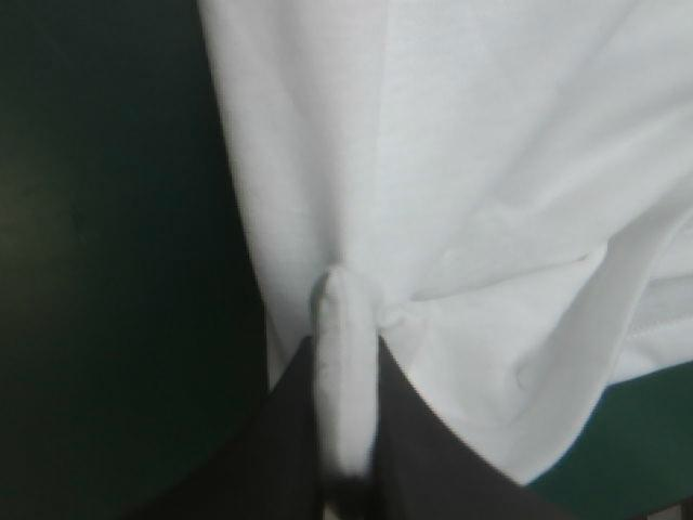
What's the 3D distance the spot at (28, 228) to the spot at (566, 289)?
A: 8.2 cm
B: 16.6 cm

B: 16.6 cm

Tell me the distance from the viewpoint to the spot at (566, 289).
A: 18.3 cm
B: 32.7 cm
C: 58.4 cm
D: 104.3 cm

A: 18.3 cm

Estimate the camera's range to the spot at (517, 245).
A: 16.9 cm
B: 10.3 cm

A: 16.9 cm

